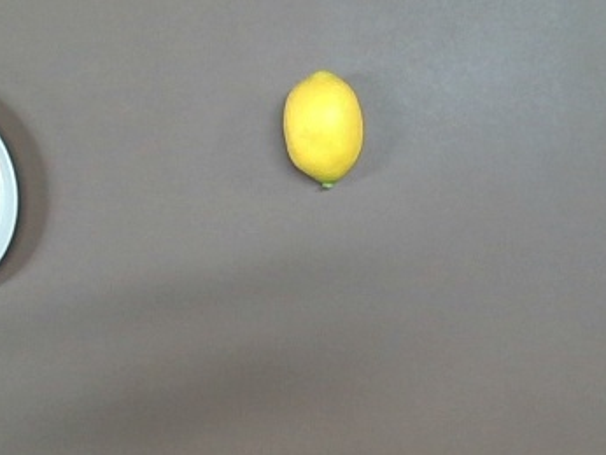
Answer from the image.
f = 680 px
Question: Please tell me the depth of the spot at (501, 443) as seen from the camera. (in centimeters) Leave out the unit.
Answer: 60.8

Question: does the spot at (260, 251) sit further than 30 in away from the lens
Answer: No.

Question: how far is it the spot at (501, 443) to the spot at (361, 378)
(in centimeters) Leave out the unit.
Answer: 14.3

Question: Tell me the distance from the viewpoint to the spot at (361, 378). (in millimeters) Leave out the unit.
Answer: 611

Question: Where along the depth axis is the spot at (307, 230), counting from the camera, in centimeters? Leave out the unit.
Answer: 60.3

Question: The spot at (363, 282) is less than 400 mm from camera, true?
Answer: No.

